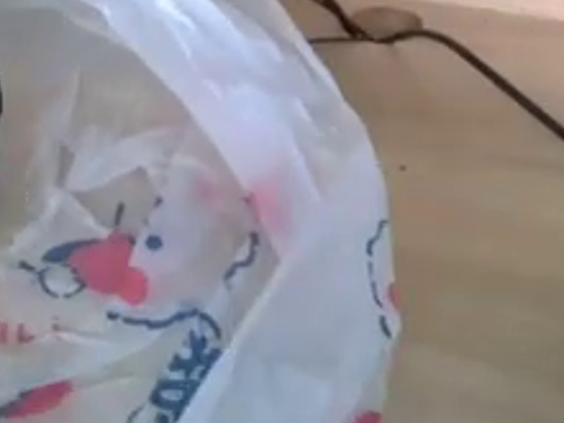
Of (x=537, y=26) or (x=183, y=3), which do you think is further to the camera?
(x=537, y=26)

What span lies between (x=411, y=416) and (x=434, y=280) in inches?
2.40

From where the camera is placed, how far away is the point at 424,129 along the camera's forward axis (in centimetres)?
38.9

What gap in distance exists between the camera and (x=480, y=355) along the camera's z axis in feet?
0.98

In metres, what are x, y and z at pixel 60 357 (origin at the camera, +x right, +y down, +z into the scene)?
(-0.075, 0.049, 0.288)

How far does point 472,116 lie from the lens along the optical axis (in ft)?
1.28

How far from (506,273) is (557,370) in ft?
0.15

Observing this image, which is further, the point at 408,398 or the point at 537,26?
the point at 537,26

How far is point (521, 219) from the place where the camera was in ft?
1.12

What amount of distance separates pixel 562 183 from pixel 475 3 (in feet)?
0.47

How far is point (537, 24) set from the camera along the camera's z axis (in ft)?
1.43

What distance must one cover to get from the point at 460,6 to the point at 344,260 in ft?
0.84

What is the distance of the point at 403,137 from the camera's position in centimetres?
38.8

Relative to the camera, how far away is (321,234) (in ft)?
0.81

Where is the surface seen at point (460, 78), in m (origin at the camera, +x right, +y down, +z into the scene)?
(0.088, -0.066, 0.410)

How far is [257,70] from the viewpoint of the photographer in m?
0.25

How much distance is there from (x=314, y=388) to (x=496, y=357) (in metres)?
0.08

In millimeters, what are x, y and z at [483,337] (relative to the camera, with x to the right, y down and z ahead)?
(71, 44, 303)

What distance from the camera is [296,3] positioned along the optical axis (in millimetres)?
486

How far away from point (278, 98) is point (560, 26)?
245 millimetres
